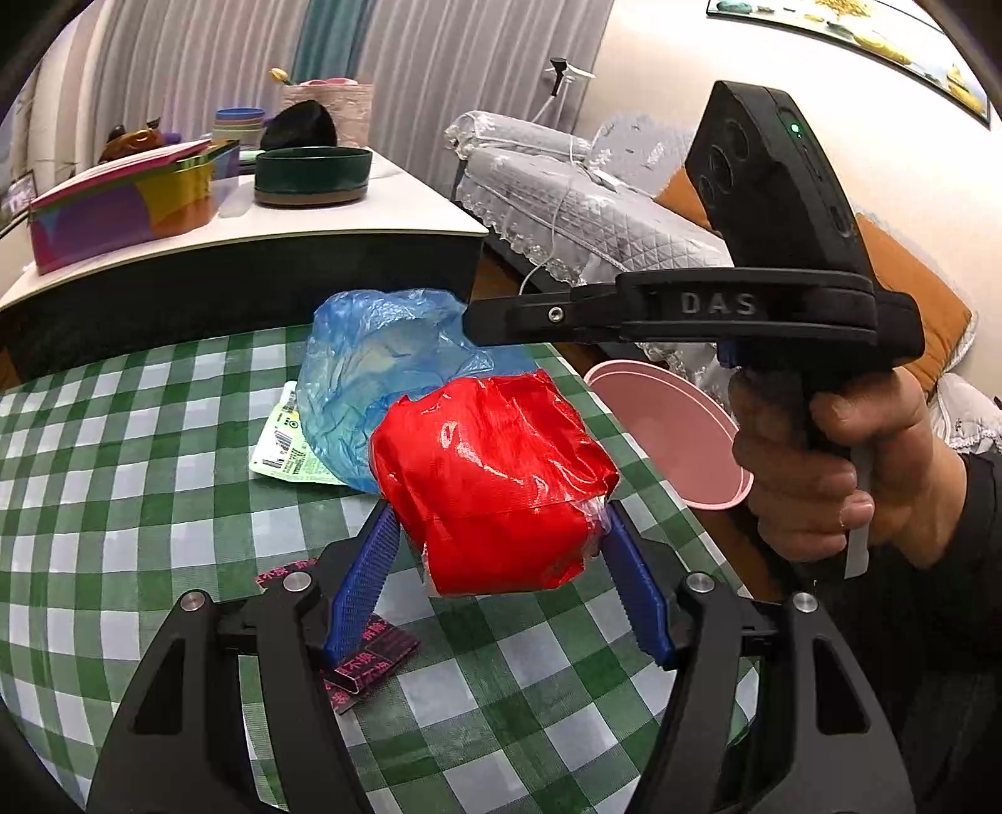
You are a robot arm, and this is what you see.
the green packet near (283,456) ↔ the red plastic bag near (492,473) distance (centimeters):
19
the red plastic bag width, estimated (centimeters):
6
